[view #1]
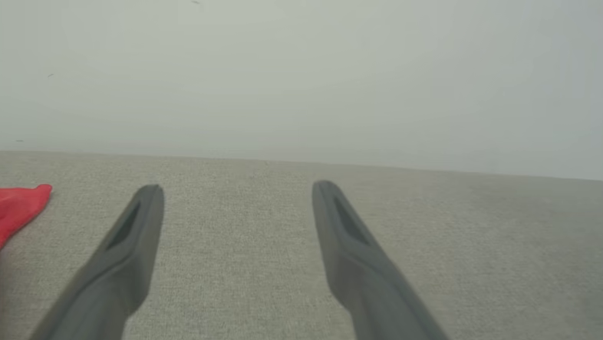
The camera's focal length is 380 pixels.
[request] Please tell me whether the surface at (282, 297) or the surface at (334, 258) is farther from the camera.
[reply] The surface at (282, 297).
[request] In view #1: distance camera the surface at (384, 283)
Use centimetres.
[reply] About 7.3 cm.
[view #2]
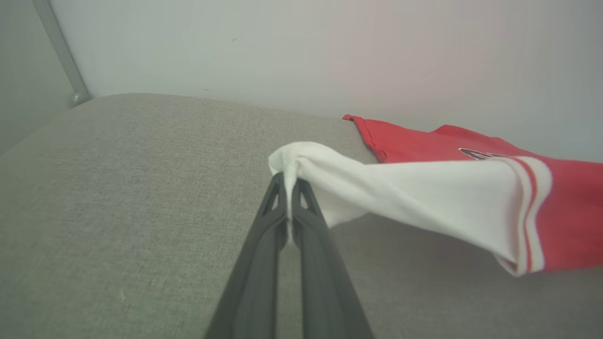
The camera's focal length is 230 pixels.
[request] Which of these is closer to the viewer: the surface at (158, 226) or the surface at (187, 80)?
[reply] The surface at (158, 226).
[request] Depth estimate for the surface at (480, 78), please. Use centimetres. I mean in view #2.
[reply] About 43.2 cm.
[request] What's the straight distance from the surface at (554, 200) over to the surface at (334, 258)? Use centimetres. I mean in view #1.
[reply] About 50.4 cm.
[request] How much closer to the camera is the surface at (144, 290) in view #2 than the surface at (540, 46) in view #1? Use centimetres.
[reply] 51.0 cm.
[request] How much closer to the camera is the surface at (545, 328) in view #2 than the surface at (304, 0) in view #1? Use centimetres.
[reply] 37.9 cm.
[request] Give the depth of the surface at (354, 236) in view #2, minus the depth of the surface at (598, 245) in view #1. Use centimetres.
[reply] -22.4 cm.
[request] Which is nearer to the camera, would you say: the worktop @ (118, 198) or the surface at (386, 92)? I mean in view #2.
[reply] The worktop @ (118, 198).
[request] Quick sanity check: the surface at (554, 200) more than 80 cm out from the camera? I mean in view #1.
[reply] No.
